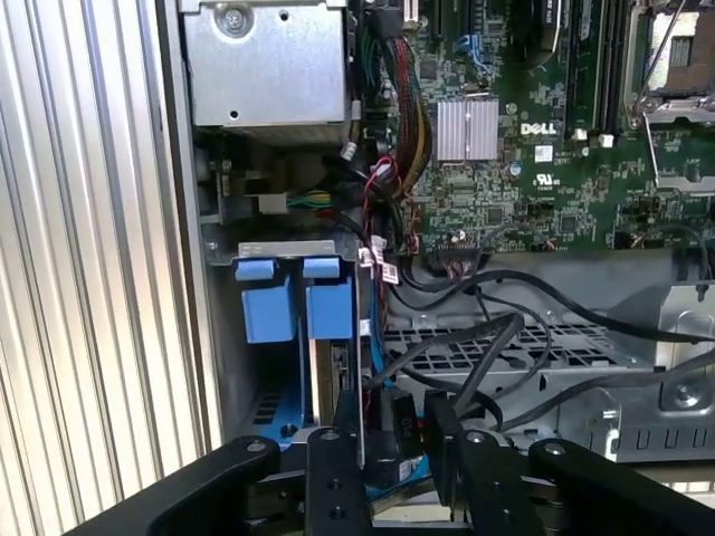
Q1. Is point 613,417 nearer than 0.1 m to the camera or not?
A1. nope

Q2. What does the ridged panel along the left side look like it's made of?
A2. It looks like bare, silvery metal.

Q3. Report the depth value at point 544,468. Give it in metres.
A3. 0.099 m.

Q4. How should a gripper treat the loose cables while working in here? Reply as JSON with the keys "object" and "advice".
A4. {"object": "loose cables", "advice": "Move them aside gently without pulling, so they don't snag or come unplugged."}

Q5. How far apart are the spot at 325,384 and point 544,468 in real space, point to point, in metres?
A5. roughly 0.137 m

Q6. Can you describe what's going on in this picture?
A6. A black gripper is reaching into an open computer case from the bottom of the view. Inside are a green circuit board, a metal box, bundles of cables and some blue plastic parts. A ridged silvery surface runs along the left side.

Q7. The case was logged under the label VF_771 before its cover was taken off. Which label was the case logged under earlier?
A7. VF_771

